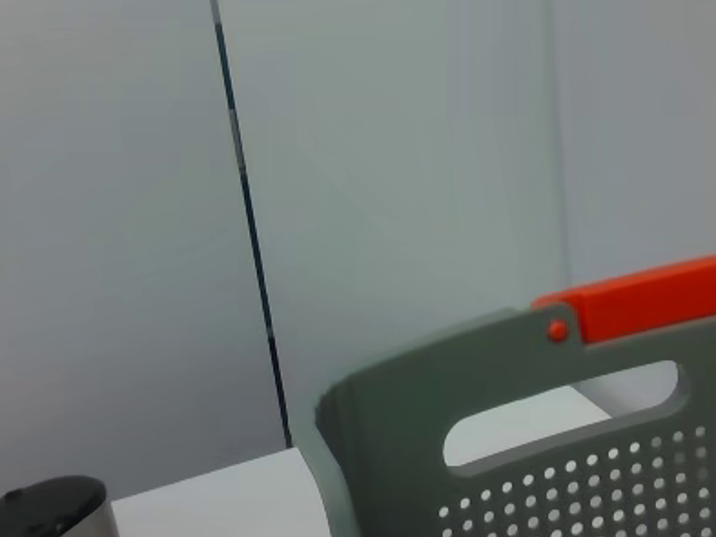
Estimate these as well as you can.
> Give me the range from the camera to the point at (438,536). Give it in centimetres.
47.0 centimetres
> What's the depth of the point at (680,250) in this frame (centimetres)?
70.0 centimetres
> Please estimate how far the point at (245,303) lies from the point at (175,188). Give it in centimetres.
10.0 centimetres
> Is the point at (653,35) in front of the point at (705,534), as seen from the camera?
no
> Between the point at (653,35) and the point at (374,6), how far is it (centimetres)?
18.1 centimetres
